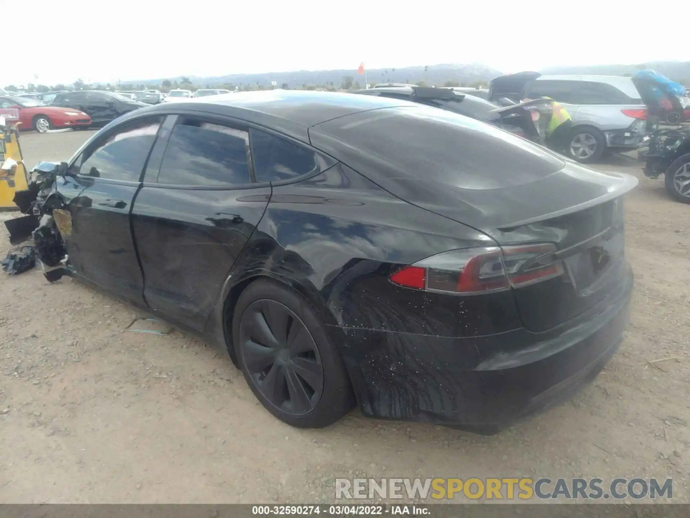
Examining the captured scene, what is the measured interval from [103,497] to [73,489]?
165mm

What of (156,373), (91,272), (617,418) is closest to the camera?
(617,418)

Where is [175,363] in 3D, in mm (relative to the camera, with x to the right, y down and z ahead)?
(-1104, 684, 3387)

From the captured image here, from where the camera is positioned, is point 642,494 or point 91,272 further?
point 91,272

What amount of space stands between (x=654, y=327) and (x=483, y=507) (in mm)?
2175

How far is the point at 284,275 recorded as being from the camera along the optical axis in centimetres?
244

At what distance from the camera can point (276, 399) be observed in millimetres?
2748

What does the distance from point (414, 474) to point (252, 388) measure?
1.01 meters

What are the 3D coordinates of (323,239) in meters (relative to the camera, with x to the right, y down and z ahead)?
(-0.09, -0.09, 2.31)

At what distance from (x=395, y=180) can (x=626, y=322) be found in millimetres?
1444

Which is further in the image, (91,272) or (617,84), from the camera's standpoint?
(617,84)

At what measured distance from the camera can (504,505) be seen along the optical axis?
227 cm

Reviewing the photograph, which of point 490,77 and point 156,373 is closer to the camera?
point 156,373

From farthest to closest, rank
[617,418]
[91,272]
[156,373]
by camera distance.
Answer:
[91,272]
[156,373]
[617,418]

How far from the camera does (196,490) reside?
2.37 meters

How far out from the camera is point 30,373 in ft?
10.8

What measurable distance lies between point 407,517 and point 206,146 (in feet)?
7.18

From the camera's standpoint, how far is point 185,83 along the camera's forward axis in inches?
3007

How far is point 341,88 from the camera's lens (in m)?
43.8

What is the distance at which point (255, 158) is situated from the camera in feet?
8.98

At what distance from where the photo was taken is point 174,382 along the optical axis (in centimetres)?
319

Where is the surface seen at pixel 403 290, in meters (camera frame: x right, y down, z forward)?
(0.24, 0.13, 2.10)

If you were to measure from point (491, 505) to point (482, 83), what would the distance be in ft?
148
